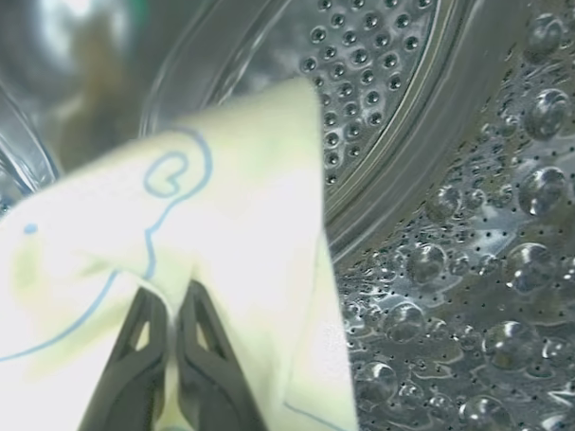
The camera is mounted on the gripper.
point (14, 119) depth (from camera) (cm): 26.0
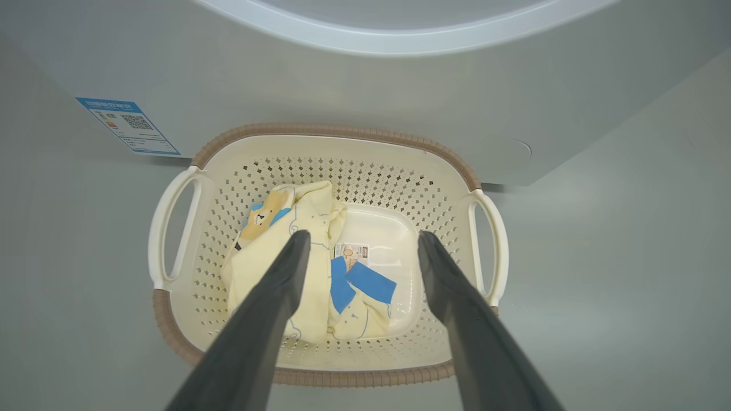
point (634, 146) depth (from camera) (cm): 55.6
